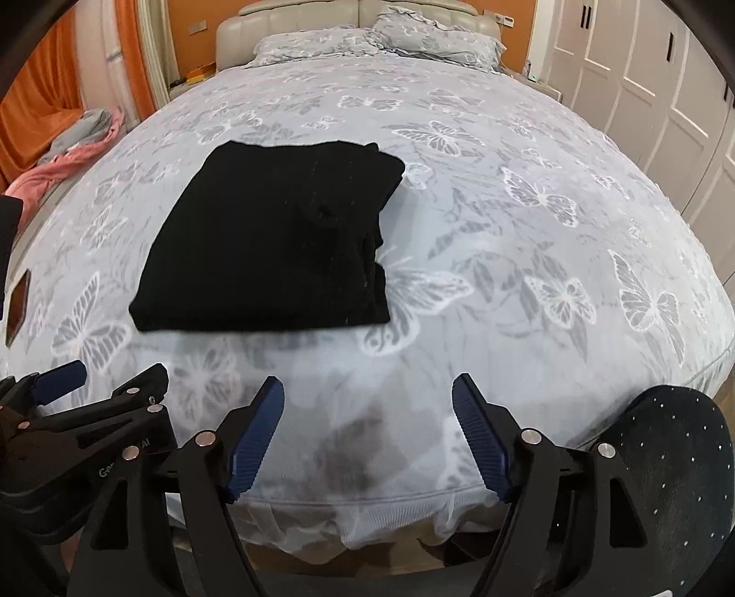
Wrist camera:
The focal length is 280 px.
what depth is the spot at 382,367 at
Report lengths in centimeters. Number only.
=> 18.3
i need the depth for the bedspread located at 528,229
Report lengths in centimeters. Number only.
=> 26.2
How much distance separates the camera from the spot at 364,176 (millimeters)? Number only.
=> 234
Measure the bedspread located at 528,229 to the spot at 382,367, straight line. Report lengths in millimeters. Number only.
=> 216
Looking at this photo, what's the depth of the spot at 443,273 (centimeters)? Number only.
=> 22.5
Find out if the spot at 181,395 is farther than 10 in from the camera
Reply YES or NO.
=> NO
